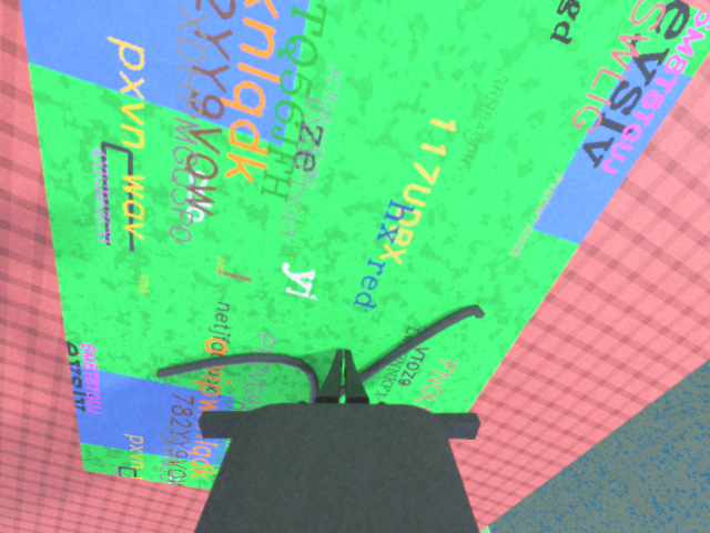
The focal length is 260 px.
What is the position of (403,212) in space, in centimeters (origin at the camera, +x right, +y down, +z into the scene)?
(2.4, -2.7, 13.2)

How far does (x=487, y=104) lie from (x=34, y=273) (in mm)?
246

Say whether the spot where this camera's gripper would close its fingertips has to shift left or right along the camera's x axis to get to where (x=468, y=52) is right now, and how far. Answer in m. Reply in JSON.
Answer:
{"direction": "right", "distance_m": 0.053}

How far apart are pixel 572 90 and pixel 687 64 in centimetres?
4.6

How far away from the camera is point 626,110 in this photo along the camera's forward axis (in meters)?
0.116

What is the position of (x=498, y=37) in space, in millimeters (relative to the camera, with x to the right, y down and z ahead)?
(57, -91, 105)

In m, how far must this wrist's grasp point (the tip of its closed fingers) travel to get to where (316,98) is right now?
0.136

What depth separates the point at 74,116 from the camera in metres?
0.114

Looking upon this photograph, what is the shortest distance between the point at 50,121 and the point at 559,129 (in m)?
0.224

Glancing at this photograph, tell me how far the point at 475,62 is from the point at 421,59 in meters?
0.023

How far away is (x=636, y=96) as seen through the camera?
114 mm

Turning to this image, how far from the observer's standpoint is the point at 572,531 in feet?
1.348

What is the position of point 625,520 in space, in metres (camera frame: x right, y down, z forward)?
(0.376, 0.353, 0.368)

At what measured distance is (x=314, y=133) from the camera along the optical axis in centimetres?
11.8

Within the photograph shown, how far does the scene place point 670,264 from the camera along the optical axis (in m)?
0.149

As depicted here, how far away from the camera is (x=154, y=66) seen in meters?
0.107

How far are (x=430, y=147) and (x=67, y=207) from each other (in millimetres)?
177

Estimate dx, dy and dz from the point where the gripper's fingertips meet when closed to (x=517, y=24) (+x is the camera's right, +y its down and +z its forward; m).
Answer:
(0.071, -0.149, -0.060)

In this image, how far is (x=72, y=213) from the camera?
0.426 feet

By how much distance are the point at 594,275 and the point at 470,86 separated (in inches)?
4.94

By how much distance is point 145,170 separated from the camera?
0.123 meters
